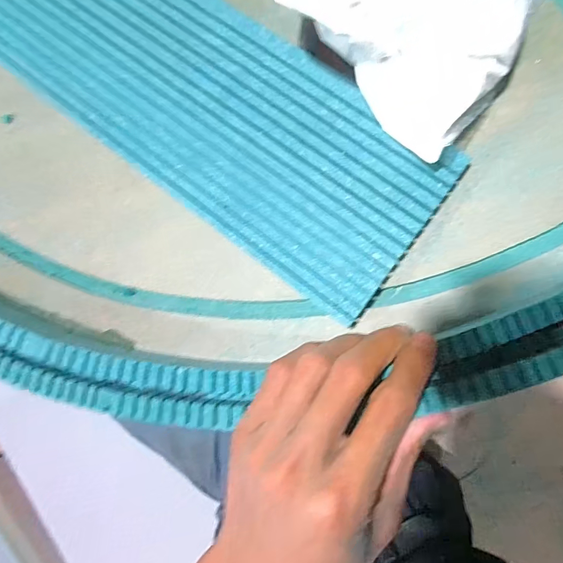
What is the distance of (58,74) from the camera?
28.8 centimetres

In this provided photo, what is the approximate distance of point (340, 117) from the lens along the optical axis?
0.237m

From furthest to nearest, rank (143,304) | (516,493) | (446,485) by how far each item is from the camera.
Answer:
1. (516,493)
2. (446,485)
3. (143,304)

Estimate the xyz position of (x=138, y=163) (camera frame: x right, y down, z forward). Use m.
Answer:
(-0.091, -0.079, 0.271)

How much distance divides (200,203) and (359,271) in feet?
0.363

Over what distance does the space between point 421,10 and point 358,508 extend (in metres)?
0.233

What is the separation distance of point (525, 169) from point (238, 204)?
7.10 inches

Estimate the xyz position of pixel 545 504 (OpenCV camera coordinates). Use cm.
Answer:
(36.8, 30.9, 51.0)

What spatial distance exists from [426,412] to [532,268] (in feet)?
0.351

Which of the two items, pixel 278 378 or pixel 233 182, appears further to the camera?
pixel 233 182

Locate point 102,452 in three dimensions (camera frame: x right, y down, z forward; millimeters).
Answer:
(-504, 493, 1276)

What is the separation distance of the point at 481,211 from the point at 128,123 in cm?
23.6

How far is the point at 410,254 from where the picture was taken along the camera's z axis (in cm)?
23.3

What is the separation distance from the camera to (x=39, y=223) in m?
0.304

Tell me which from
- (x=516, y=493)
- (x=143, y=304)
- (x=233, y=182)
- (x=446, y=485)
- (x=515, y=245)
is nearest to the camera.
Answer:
(x=515, y=245)

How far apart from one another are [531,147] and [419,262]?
10.1cm

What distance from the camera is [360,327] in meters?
0.237

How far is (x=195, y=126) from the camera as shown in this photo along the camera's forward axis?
260mm

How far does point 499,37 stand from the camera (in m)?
0.187

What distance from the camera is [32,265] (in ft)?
0.993

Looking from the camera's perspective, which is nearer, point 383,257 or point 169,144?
point 383,257

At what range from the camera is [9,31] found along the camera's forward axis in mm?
300

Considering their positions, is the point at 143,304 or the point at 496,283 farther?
the point at 143,304
